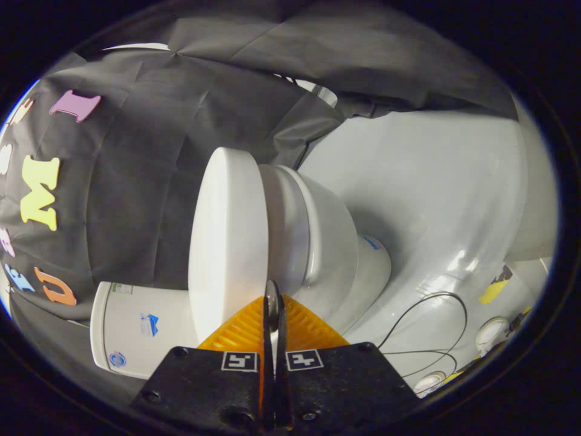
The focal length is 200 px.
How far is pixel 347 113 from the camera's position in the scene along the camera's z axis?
74.4 cm

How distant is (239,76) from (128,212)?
35.80 inches

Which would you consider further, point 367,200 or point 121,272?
point 121,272

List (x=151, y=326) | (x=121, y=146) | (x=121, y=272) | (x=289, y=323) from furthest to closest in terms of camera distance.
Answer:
(x=121, y=272) > (x=121, y=146) > (x=151, y=326) > (x=289, y=323)

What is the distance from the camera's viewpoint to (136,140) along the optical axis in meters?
0.61

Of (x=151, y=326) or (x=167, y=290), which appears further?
(x=167, y=290)

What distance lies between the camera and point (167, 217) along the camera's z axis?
0.86 metres

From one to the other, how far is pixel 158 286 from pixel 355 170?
4.235 feet

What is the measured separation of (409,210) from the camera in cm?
48.2

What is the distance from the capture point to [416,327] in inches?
13.40

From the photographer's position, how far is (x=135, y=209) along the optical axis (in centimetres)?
72.6

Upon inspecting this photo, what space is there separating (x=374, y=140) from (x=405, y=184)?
257 mm

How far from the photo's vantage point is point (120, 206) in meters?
0.67

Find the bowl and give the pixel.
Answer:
(321,243)

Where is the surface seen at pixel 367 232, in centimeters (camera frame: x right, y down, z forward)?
(24.8, 5.1, 58.8)

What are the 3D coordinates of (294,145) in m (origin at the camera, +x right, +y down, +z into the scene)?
(0.027, -0.429, 0.948)

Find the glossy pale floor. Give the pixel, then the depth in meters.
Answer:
[424, 181], 0.450 meters

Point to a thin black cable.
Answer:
[466, 319]

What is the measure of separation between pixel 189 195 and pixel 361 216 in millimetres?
803

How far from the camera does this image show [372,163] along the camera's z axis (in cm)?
63.2

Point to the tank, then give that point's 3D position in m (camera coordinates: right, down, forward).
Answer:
(139, 333), at (-0.363, 0.333, 0.278)
